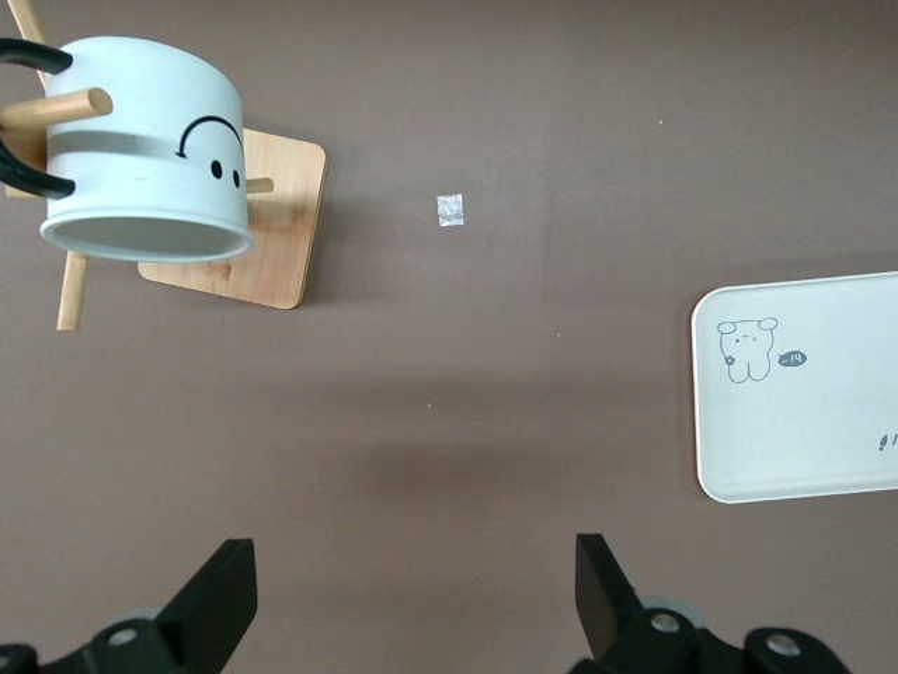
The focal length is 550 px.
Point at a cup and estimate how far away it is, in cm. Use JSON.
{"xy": [142, 183], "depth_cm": 23.9}
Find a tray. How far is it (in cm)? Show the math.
Pixel: (793, 358)
Opposite edges: (793, 282), (802, 495)
Span in the image = √((802 − 793)² + (495 − 282)²) = 213 px
Actual span ≈ 21.9 cm
Depth = focal length × actual span / span in the image = 550 × 21.9 / 213 = 56.5 cm
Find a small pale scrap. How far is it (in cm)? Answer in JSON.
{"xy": [451, 209], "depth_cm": 52.7}
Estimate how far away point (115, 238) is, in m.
0.287
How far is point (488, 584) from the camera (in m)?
0.569
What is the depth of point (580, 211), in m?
0.526
